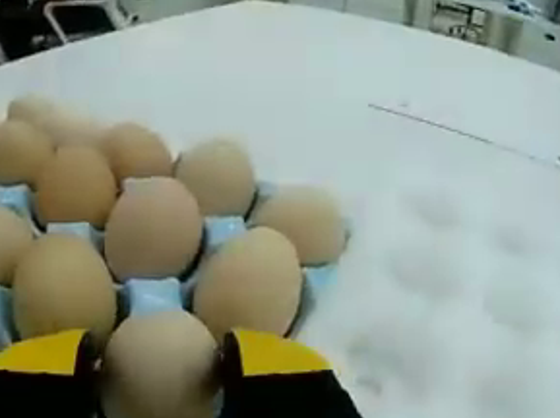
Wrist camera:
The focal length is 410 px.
what depth is point x=390, y=271 at
(A) 0.11 metres
(B) 0.18 metres
B

what depth is point x=200, y=20 at
(A) 0.27 metres
(B) 1.21 metres
(C) 0.44 metres
(D) 0.73 metres
D

what depth is point x=388, y=88 at
(A) 0.89 metres
(B) 0.48 metres
B

what depth is the egg tray at x=148, y=295 at
(A) 0.14 metres
(B) 0.28 metres
A

what depth is point x=163, y=211 at
(A) 0.16 metres
(B) 0.69 metres
(C) 0.07 metres
(D) 0.33 metres
A

what depth is point x=493, y=93 at
(A) 0.95 metres
(B) 1.70 metres
(C) 0.53 metres
C

Straight-line distance, the egg tray at x=148, y=295 to point x=18, y=238?
(A) 0.20 metres
(B) 0.03 metres
(C) 0.11 metres
(D) 0.06 metres
D

